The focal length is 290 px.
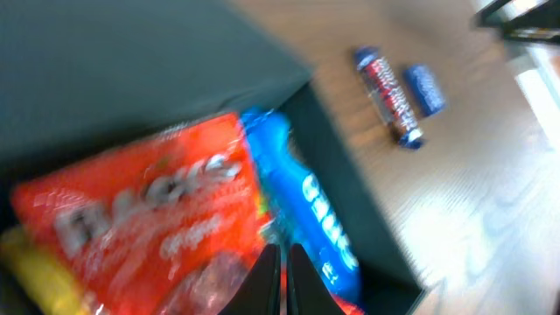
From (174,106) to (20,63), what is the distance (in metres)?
0.076

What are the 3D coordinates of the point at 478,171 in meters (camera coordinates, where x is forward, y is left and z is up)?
(0.461, -0.320, -0.021)

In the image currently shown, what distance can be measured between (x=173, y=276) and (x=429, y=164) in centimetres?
37.0

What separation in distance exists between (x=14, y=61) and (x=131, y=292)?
12.7cm

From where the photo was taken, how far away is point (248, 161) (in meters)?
0.174

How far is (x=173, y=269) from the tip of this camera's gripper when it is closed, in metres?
0.065

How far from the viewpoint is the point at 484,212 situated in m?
0.434

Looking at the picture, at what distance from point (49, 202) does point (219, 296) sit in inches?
3.33

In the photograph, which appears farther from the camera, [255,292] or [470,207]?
[470,207]

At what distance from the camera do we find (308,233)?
216mm

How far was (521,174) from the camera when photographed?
54.2cm

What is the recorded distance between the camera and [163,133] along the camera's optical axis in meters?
0.150

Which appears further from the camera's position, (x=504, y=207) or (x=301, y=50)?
(x=504, y=207)

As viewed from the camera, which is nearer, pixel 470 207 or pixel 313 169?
pixel 313 169

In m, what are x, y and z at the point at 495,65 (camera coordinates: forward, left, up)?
(0.645, -0.489, 0.214)

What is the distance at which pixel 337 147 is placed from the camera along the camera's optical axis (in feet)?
0.698

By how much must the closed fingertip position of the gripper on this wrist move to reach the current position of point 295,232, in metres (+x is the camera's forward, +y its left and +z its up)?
(0.124, -0.011, -0.023)

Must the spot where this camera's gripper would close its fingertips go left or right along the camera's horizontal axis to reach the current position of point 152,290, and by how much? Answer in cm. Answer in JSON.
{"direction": "left", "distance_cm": 5.7}

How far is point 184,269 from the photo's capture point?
13.4 centimetres

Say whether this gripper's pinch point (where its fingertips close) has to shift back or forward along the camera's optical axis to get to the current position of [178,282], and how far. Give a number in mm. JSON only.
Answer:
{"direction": "forward", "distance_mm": 36}

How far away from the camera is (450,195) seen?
39.9cm

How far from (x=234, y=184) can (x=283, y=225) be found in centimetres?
7.8

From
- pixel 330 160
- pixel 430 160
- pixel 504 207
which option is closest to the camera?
pixel 330 160

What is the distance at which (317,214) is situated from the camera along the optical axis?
0.717 feet

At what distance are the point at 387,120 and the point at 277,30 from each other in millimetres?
180

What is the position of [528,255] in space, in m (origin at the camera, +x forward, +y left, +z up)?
(0.463, -0.404, -0.161)

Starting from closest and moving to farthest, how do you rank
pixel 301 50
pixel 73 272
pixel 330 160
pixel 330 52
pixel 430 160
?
1. pixel 73 272
2. pixel 330 160
3. pixel 301 50
4. pixel 330 52
5. pixel 430 160
